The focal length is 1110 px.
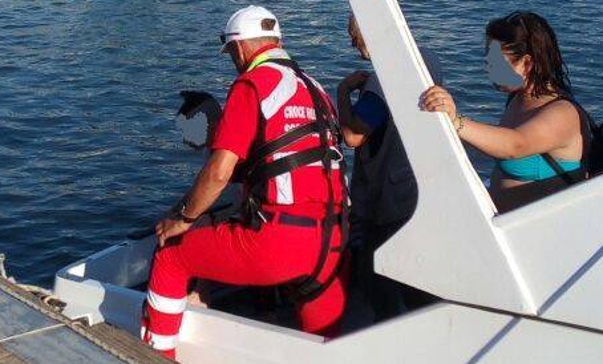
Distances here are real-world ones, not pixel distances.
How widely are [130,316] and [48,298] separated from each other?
1.39 feet

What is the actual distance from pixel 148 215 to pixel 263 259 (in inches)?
233

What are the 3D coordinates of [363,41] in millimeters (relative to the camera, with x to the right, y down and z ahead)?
(254, -591, 4744)

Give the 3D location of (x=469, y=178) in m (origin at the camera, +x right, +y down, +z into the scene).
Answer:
(0.58, -0.01, 4.01)

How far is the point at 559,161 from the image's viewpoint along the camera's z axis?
14.9ft

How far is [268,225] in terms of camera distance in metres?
4.35

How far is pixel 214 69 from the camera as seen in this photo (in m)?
15.8

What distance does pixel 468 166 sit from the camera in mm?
4009

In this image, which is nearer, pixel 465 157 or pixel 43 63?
pixel 465 157

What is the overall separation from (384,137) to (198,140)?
0.89 m

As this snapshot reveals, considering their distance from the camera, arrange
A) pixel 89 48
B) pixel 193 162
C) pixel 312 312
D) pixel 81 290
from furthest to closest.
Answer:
1. pixel 89 48
2. pixel 193 162
3. pixel 81 290
4. pixel 312 312

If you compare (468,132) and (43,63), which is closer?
(468,132)

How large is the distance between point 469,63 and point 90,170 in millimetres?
5326

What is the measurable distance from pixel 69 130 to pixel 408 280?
9.23m

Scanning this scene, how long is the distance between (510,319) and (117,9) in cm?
1770

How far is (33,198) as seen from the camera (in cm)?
1061

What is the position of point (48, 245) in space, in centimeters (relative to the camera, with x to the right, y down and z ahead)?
(-221, 56, 953)

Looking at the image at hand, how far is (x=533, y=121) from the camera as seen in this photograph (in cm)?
449

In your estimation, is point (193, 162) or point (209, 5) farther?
point (209, 5)

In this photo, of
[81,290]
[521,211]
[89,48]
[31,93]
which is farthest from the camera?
[89,48]

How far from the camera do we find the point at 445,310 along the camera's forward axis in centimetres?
411

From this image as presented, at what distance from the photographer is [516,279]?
3.92 metres

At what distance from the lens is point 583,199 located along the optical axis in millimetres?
3739
